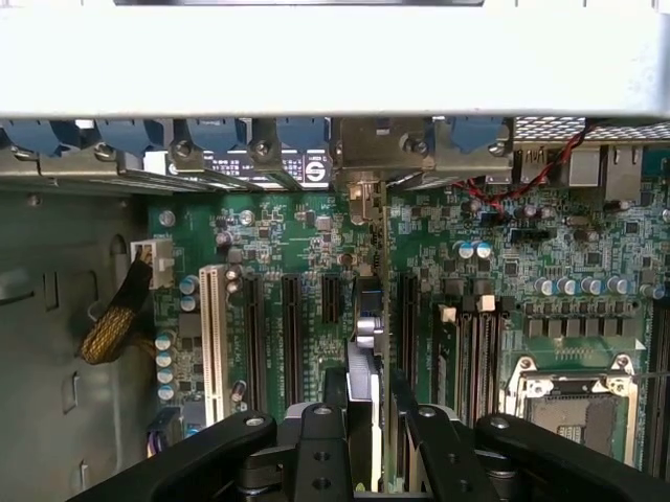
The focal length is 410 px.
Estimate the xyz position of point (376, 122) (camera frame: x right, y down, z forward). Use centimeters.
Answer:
(1.1, -3.4, 10.4)

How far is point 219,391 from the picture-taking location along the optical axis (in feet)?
0.701

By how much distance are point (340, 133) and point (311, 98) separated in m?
0.041

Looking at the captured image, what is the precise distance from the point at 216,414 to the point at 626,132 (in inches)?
9.01

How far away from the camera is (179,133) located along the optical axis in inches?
4.03

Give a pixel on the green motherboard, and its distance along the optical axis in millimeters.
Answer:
(303, 252), 219 millimeters

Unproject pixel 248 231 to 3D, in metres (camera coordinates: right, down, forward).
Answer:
(-0.045, -0.013, 0.217)

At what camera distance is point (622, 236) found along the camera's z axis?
222mm

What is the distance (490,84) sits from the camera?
0.065 m

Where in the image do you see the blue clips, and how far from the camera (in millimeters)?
[215, 134], 94 millimeters

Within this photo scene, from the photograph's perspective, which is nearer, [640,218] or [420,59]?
[420,59]

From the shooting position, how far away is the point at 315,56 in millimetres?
63

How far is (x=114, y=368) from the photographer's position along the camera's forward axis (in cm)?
19.5

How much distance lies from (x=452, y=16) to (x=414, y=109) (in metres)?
0.015

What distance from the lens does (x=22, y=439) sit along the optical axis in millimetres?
137

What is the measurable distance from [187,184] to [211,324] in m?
0.078

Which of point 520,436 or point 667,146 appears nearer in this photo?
point 520,436

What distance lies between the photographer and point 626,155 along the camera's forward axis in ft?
0.617

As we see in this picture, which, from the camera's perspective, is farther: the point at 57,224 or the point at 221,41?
the point at 57,224

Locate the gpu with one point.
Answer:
[365, 355]
